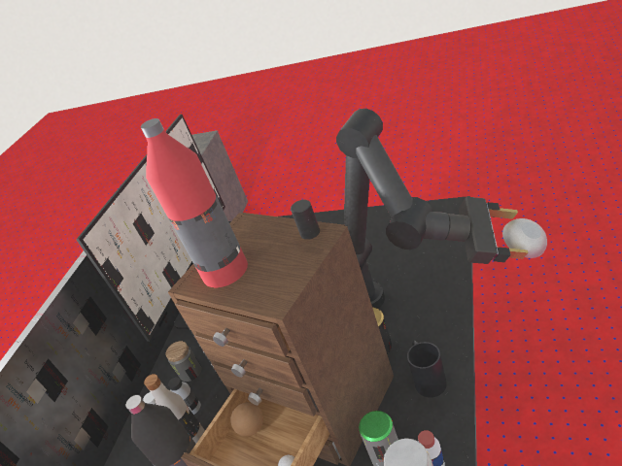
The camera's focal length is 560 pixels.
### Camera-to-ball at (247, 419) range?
111.6 cm

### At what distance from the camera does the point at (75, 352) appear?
127.6 cm

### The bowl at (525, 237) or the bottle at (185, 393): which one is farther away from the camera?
The bottle

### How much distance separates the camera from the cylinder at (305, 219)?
100.1 cm

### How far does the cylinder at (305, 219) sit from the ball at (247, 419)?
43.2 cm

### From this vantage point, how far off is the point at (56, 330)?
123.0 cm

